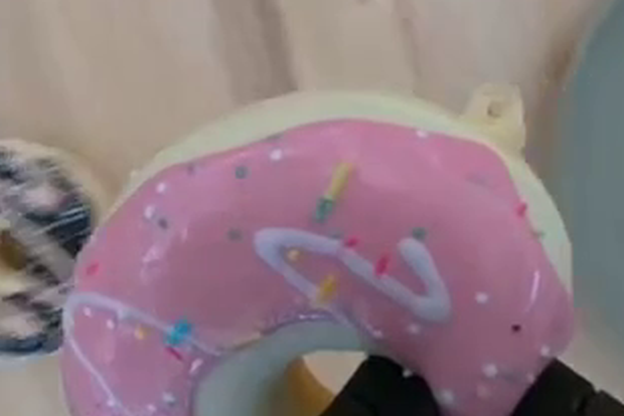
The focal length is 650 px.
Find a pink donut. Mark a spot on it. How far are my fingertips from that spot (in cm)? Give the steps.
Where the fingertips would meet: pixel (446, 332), depth ≈ 10.9 cm
Pink donut: pixel (347, 222), depth ≈ 7.8 cm
Forward = object depth - fingertip depth = 7.8 - 10.9 = -3.1 cm
Right of the fingertips ≈ -1.5 cm
Down from the fingertips ≈ -1.8 cm
Straight-line distance = √(forward² + right² + down²) = √((-3.1)² + (-1.5)² + (-1.8)²) = 3.9 cm
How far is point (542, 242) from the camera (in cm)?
8.1
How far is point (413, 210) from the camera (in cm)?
7.7
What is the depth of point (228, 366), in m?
0.088
